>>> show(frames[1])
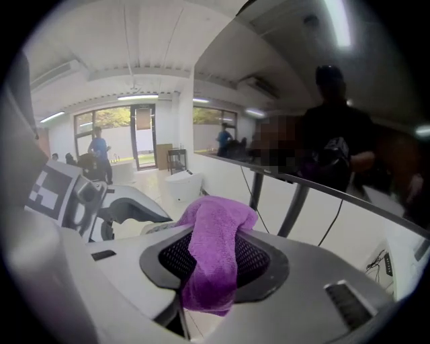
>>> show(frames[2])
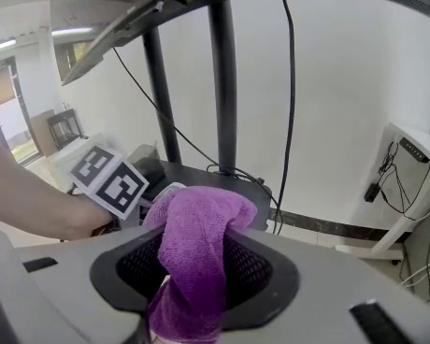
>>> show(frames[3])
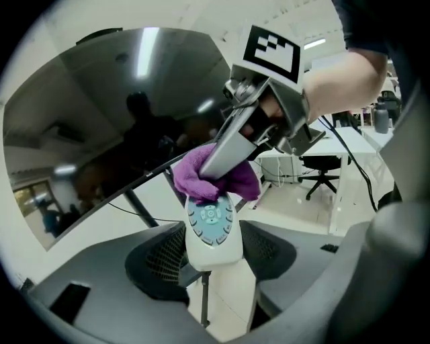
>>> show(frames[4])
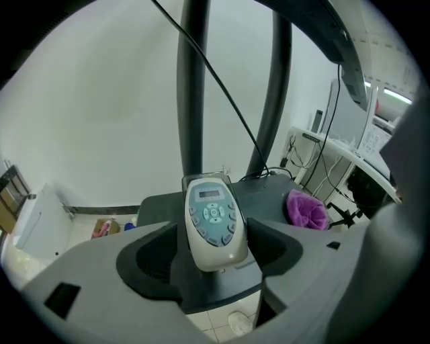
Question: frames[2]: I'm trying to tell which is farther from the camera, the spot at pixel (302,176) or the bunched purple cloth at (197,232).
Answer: the spot at pixel (302,176)

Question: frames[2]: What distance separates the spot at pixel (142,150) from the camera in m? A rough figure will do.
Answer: about 0.4 m

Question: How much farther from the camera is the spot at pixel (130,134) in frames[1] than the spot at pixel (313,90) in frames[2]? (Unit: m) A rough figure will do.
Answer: 2.7 m

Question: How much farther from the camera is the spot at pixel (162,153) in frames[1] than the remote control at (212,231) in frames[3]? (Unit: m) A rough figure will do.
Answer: 3.5 m

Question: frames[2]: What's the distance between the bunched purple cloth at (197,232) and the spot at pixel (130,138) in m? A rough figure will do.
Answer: about 1.4 m

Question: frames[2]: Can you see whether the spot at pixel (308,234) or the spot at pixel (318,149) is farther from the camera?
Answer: the spot at pixel (308,234)

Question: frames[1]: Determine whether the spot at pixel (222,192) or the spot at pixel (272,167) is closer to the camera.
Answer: the spot at pixel (272,167)

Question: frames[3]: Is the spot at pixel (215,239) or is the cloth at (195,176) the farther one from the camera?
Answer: the cloth at (195,176)

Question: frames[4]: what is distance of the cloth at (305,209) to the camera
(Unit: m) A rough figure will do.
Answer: about 0.2 m

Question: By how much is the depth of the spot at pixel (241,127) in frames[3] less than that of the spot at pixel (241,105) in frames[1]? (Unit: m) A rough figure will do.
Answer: 0.2 m

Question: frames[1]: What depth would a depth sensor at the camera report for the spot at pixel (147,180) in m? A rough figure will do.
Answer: about 2.7 m

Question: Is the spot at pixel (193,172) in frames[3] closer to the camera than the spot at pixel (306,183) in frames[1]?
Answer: yep

